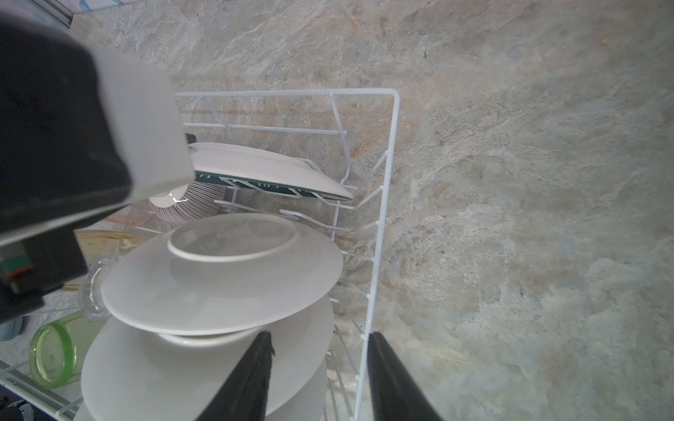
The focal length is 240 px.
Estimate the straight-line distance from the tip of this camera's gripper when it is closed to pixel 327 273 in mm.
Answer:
97

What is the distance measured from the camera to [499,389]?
22.8 cm

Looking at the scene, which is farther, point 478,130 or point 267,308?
point 478,130

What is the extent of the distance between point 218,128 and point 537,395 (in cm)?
49.1

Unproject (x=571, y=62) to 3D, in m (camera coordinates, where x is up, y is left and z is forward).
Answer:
(0.149, -0.274, 0.256)

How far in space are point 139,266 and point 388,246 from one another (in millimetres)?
238

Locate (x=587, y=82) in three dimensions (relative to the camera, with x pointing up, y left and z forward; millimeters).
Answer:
(126, -283, 249)

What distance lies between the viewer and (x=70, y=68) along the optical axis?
4.2 cm

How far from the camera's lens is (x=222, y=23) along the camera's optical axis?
0.418 m

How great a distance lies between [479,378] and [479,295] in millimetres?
74

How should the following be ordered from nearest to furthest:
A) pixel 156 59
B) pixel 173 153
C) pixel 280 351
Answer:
pixel 173 153 → pixel 280 351 → pixel 156 59

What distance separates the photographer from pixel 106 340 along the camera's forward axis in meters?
0.180

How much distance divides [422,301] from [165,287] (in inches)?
9.55

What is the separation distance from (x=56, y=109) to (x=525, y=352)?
0.340 metres

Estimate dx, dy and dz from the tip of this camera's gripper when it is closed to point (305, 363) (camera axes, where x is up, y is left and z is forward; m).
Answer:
(-0.054, 0.009, 0.077)

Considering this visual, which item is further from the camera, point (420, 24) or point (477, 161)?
point (420, 24)

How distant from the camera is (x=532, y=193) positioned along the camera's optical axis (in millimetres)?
246

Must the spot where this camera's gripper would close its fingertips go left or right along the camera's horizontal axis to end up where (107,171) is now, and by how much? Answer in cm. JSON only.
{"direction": "left", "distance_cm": 4.1}

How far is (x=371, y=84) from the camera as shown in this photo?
32.0 centimetres

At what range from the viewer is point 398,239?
0.277 m

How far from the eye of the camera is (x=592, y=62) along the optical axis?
251 millimetres

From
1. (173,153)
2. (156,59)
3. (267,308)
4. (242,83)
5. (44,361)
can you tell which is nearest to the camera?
(173,153)

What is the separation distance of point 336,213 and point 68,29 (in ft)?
2.682

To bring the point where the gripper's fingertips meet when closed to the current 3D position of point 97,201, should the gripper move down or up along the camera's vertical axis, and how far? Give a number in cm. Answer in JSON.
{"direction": "up", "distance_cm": 5.2}

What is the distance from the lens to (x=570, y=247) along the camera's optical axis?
230mm

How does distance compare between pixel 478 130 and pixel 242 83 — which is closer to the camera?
pixel 478 130

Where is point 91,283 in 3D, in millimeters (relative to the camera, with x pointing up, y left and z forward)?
(-72, 240, 249)
